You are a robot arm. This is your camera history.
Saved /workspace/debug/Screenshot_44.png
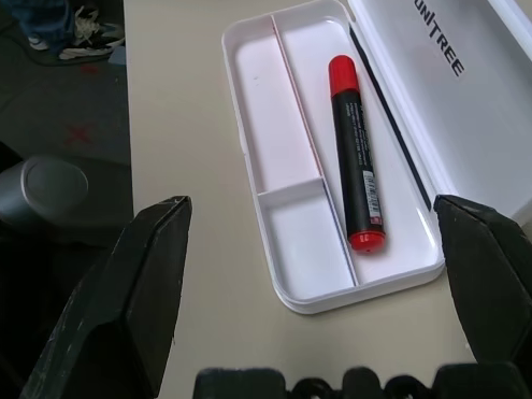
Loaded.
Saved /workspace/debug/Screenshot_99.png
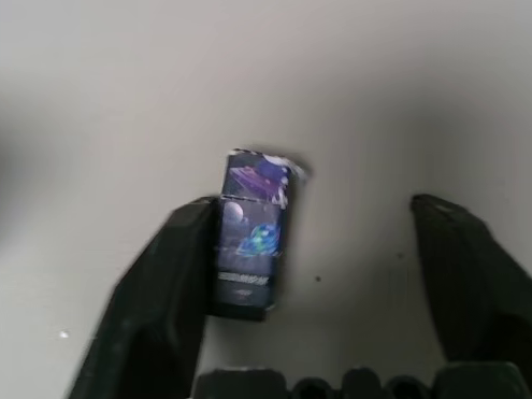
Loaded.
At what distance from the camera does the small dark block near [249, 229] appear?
About 10.8 cm
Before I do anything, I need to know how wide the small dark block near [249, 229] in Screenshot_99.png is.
About 1.7 cm
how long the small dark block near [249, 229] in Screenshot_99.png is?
About 4.2 cm
